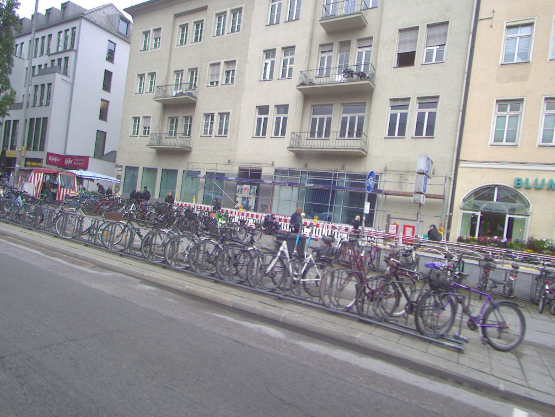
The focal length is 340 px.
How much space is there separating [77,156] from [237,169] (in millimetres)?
21480

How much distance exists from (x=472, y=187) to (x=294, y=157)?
10798mm

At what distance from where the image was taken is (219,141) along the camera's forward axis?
26.8 m

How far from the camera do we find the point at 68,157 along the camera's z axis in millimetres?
37787

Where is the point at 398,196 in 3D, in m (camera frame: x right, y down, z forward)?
(6.86, -0.64, 19.27)

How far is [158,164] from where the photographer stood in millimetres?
30370

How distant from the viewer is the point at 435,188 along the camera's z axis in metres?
18.3

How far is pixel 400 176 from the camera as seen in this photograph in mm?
19226

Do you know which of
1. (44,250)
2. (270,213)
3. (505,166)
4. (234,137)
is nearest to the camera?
(44,250)

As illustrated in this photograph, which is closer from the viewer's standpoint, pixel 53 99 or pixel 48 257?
pixel 48 257

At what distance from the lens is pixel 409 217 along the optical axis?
18825mm

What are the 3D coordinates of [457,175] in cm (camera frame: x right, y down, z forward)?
(937, -163, 1759)

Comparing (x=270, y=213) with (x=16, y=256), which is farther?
(x=270, y=213)

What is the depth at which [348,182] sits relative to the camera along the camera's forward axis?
20959mm

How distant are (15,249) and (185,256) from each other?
3.69 meters

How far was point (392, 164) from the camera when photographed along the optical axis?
19.6 meters

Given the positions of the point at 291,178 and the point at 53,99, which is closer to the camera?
the point at 291,178

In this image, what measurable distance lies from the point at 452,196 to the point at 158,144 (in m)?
24.0

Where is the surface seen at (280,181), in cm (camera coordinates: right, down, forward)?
(21, -166, 2231)

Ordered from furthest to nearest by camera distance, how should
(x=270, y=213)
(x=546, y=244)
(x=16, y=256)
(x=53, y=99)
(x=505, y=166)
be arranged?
(x=53, y=99), (x=270, y=213), (x=505, y=166), (x=546, y=244), (x=16, y=256)

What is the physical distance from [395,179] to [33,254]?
17.1 metres

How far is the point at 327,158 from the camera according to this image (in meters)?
21.8

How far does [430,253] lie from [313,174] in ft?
41.3
